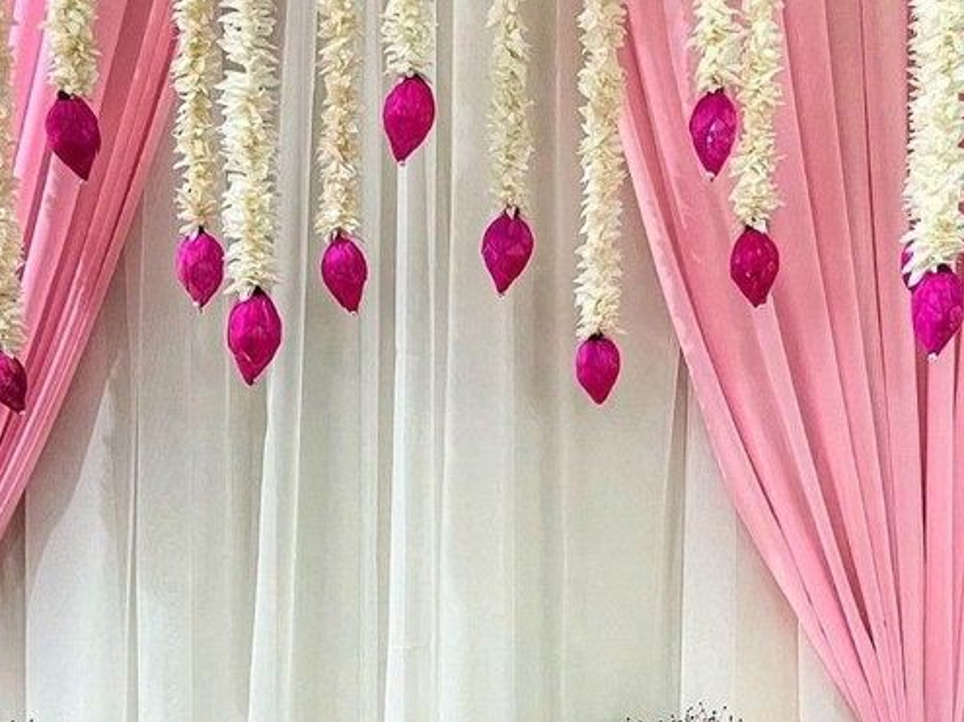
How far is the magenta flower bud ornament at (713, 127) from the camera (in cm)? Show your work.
Endpoints: (719, 88), (714, 177)
Real span ≈ 9.8 cm
Apparent span = √((719 - 714)² + (177 - 88)²) = 89 px
Focal length ≈ 1560 px
Depth = focal length × real span / apparent span = 1560 × 9.8 / 89 = 171.8 cm
